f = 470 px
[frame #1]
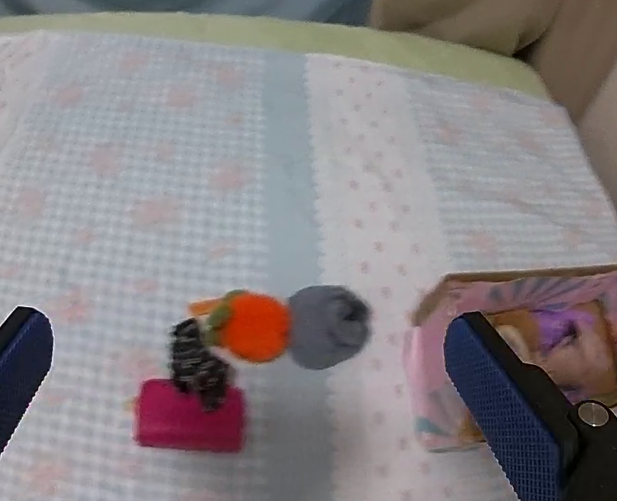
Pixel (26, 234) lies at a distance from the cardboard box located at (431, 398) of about 50cm.
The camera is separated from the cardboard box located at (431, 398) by 46cm.
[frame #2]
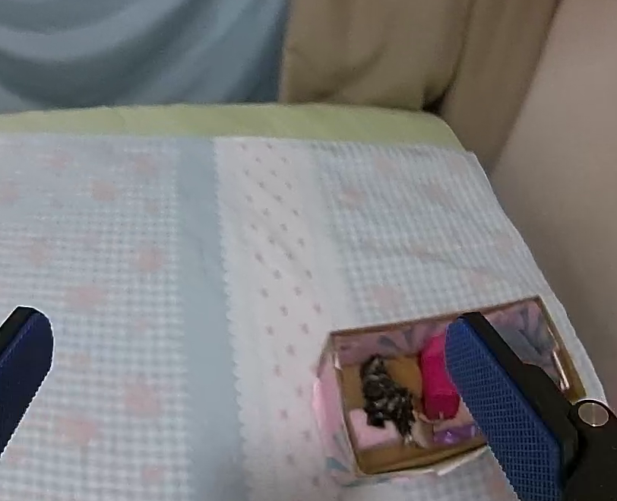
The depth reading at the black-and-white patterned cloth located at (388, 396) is 52cm.
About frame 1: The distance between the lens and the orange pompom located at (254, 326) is 46cm.
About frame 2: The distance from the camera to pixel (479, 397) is 10cm.
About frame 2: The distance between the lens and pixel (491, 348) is 10cm.
